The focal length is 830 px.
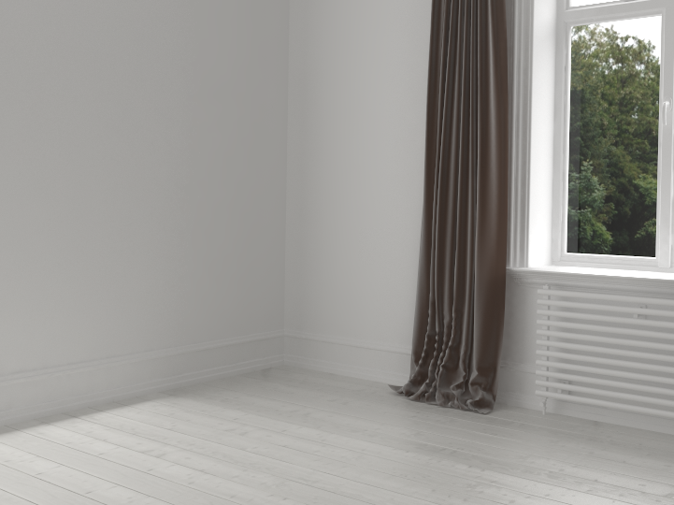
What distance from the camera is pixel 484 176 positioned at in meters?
4.05

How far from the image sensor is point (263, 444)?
11.1ft

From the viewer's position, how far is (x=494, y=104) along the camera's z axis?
4.01 meters

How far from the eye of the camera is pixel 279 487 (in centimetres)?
288

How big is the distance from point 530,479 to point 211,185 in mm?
2316

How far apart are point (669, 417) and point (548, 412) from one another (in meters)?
0.58

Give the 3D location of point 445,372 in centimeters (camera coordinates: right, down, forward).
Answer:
(54, 60, 420)

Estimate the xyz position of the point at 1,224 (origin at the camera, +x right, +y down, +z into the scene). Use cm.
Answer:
(-144, -12, 350)

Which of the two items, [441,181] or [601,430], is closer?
[601,430]

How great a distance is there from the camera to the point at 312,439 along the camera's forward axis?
3.47m

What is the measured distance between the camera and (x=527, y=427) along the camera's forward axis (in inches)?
147

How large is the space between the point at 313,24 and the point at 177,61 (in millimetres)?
967

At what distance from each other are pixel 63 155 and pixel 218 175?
3.27 feet

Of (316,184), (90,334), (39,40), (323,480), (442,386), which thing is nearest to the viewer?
(323,480)

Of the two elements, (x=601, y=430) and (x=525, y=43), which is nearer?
(x=601, y=430)

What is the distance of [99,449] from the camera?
3250 mm

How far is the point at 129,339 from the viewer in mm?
4093

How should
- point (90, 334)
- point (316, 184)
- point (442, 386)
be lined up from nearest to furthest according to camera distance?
1. point (90, 334)
2. point (442, 386)
3. point (316, 184)

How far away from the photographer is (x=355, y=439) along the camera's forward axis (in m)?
3.49

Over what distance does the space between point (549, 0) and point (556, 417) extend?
2.06 metres

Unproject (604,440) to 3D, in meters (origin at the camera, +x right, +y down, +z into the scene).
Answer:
(1.12, 0.79, 3.57)

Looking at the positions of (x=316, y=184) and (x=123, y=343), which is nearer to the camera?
(x=123, y=343)

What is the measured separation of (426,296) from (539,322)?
62cm
